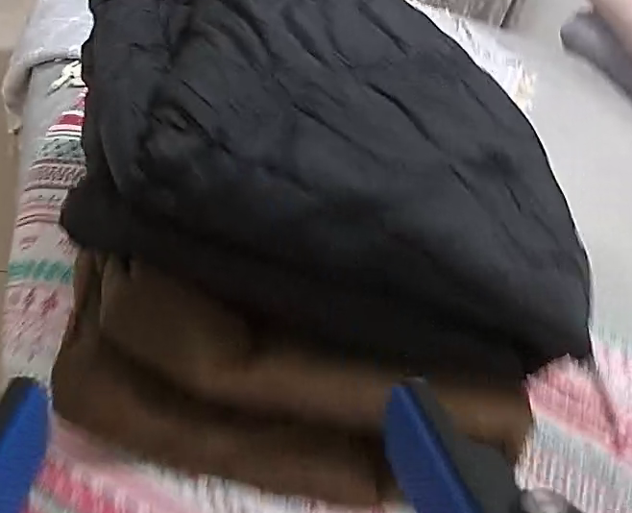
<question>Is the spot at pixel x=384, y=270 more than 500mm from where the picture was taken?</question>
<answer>No</answer>
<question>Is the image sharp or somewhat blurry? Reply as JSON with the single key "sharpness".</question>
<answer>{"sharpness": "somewhat blurry"}</answer>
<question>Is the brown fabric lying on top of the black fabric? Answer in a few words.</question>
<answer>No, it's underneath.</answer>
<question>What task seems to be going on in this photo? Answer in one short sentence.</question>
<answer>Clothes or fabric items seem to be getting folded and stacked in a pile.</answer>
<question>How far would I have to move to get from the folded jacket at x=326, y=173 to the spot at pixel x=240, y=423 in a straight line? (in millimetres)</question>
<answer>126mm</answer>
